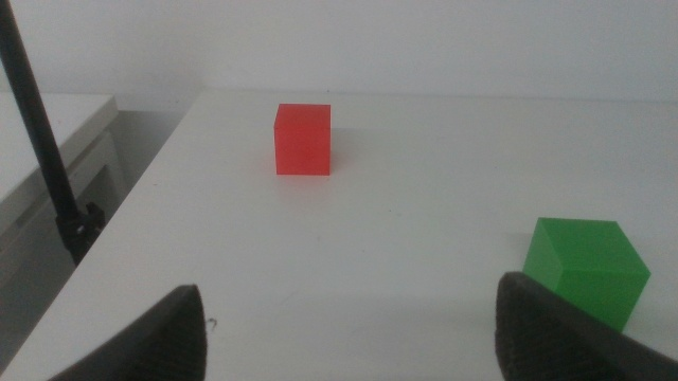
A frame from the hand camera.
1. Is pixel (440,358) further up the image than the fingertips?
no
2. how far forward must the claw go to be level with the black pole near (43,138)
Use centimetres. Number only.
30.7
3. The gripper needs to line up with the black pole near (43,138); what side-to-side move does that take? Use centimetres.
left: 25.8
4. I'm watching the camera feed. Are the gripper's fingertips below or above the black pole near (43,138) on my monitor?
below
